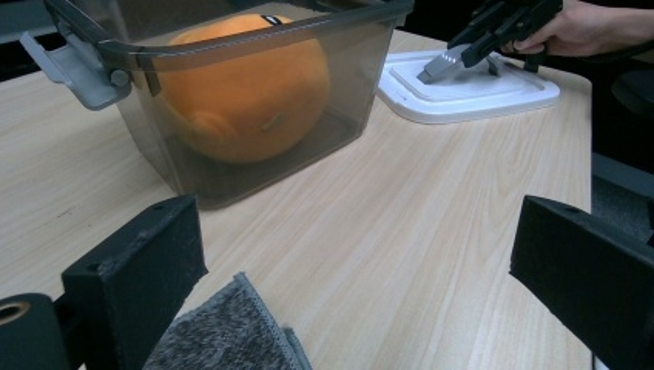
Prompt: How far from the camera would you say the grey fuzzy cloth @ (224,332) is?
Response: 15.8 centimeters

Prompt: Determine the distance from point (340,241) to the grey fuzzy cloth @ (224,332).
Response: 10.5 centimeters

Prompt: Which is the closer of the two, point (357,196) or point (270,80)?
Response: point (270,80)

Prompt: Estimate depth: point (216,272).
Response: 21.6 centimeters

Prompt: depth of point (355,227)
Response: 25.1 centimeters

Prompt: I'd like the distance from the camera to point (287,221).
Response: 25.2 centimeters

